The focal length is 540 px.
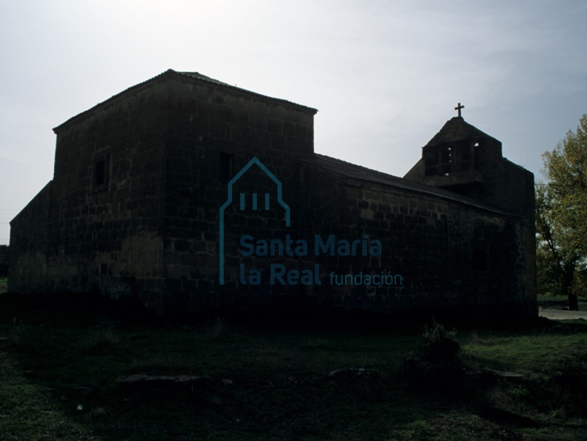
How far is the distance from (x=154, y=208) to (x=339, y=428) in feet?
28.1

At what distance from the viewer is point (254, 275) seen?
14.7 metres

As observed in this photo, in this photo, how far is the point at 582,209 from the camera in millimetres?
27651

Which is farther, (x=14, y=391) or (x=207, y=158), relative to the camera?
(x=207, y=158)

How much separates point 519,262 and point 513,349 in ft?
40.9

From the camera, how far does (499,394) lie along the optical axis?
771 centimetres

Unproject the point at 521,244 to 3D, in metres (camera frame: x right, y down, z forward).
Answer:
(9.56, 1.02, 22.46)

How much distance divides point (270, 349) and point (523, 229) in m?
16.7

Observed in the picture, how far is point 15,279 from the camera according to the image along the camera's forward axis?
69.2 feet

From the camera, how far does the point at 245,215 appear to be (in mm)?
14689

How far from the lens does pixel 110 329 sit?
10.8 m

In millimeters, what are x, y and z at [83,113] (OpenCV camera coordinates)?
(-6422, -3262, 16884)

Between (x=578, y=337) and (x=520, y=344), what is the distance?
1798 millimetres

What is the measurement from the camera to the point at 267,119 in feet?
51.2

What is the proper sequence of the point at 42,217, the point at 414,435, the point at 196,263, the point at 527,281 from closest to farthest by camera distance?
the point at 414,435, the point at 196,263, the point at 42,217, the point at 527,281

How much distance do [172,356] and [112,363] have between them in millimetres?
899

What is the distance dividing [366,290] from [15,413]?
10592 millimetres

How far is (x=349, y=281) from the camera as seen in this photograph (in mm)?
15122

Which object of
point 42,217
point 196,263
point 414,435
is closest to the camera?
point 414,435

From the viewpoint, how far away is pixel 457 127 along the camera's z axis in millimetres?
25161

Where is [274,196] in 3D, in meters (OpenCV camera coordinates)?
(-0.53, -0.69, 15.48)

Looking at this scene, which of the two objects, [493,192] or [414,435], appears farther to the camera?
[493,192]

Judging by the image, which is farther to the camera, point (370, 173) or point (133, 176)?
point (370, 173)
